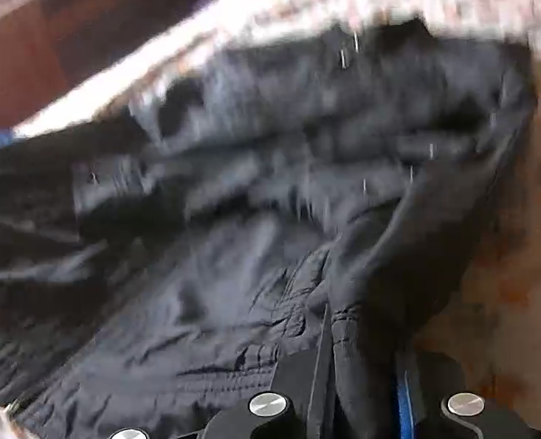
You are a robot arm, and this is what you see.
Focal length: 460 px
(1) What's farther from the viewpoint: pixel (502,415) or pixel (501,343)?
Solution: pixel (501,343)
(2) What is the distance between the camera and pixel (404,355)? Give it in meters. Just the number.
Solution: 0.095
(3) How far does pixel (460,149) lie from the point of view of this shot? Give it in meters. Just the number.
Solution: 0.329
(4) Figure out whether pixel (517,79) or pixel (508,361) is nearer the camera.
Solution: pixel (508,361)
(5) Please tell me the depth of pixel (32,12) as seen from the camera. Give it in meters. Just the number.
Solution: 1.220
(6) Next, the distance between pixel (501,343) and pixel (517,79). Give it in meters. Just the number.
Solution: 0.301
